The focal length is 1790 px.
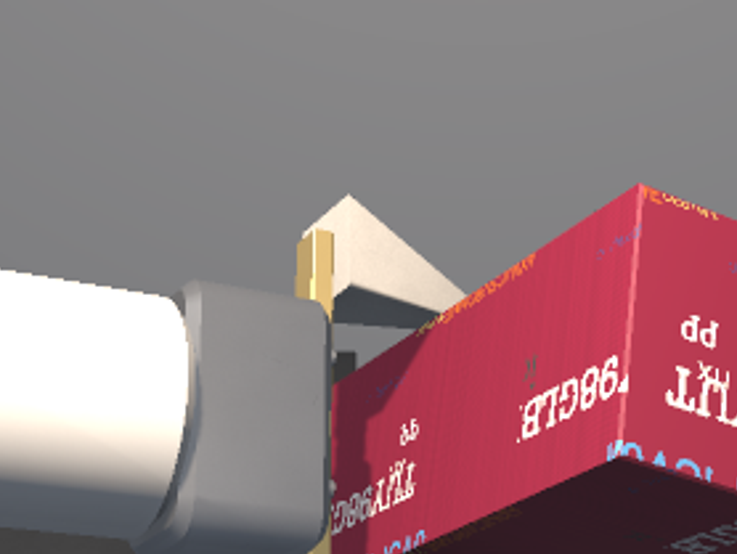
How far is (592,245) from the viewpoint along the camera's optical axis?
0.411 metres

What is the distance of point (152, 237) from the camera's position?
2777 millimetres

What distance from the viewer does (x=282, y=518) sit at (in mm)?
424

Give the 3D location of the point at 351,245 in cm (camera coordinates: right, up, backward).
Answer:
(-0.4, 0.8, -46.4)

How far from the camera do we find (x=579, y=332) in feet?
1.325

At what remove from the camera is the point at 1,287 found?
41.0 centimetres

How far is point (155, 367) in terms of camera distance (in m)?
0.413

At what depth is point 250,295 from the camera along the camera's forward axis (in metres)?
0.442

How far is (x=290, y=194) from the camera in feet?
8.970

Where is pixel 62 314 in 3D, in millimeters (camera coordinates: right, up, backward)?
(-69, -9, -411)

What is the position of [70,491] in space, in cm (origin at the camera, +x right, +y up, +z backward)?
(-6.7, -4.8, -40.8)

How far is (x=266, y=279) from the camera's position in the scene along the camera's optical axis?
2.782 metres
